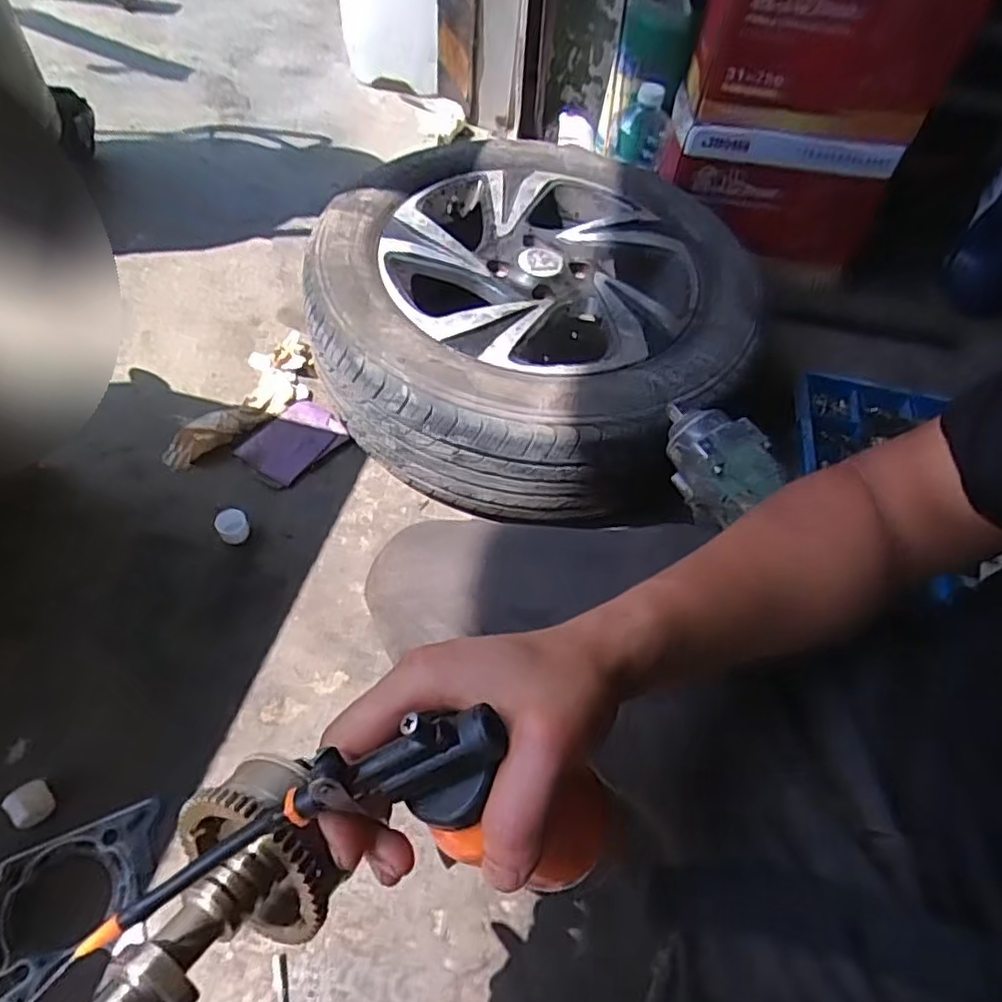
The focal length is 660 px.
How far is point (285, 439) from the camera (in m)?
0.912
